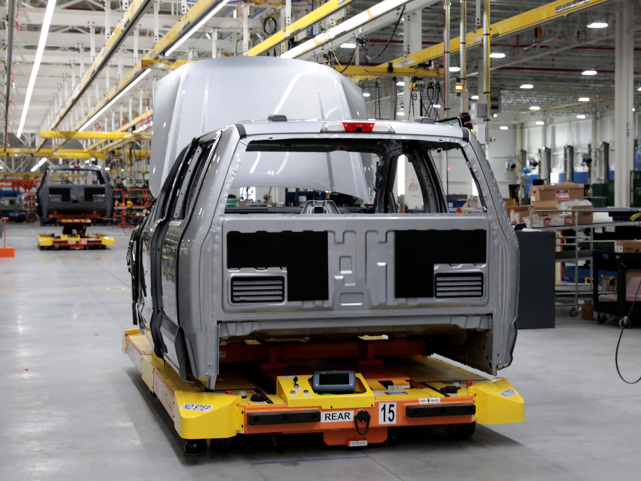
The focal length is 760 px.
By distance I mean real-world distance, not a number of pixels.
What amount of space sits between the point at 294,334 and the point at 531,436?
150 cm

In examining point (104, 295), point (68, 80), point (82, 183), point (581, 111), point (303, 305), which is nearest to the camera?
point (303, 305)

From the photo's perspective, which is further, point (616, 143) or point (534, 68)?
point (534, 68)

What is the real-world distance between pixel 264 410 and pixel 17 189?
140ft

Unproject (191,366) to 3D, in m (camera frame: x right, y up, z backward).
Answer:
(-0.66, -0.64, -3.87)

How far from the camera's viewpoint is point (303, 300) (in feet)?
12.6

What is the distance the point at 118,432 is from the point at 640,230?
878 centimetres

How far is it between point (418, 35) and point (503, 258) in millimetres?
11730

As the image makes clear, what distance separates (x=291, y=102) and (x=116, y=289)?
22.4 feet

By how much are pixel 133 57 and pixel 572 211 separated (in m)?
12.5

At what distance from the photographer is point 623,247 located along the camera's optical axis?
29.4 ft

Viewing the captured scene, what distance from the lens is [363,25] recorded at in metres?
9.99

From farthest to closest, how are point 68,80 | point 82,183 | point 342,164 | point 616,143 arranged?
point 82,183, point 68,80, point 616,143, point 342,164

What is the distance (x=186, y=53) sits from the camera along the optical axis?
19249mm

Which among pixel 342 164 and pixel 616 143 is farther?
pixel 616 143

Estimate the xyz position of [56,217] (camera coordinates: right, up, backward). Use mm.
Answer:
(-7254, 627, -20802)

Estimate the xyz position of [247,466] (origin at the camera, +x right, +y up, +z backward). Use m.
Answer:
(-0.37, -1.13, -3.80)

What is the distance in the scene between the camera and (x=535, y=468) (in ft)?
12.4

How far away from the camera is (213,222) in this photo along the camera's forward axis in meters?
3.68

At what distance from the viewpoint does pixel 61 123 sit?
121ft

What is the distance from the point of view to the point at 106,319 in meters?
8.93

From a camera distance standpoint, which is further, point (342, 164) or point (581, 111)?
point (581, 111)

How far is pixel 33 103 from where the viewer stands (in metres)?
31.5
